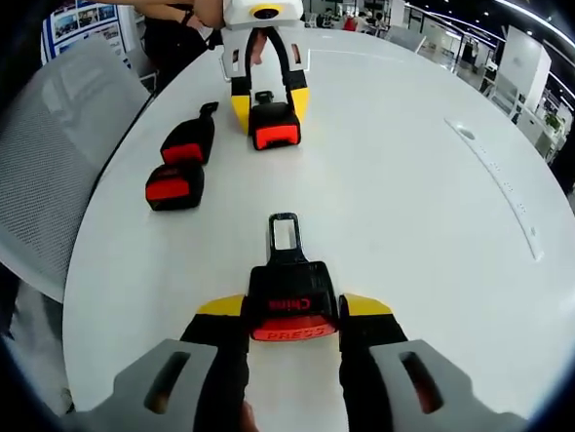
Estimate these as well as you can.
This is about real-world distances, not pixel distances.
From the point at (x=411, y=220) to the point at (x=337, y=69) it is 42.9 centimetres.
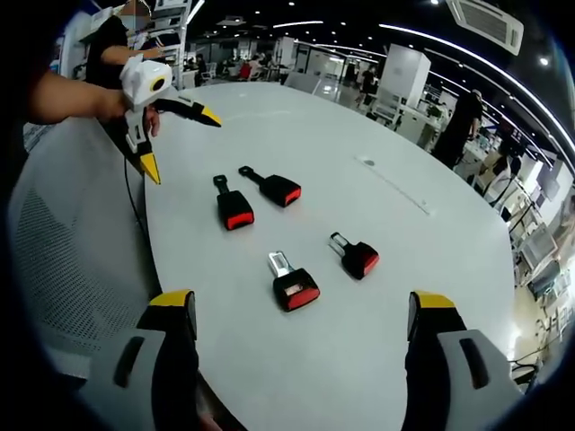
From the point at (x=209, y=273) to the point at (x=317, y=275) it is 16.1 centimetres.
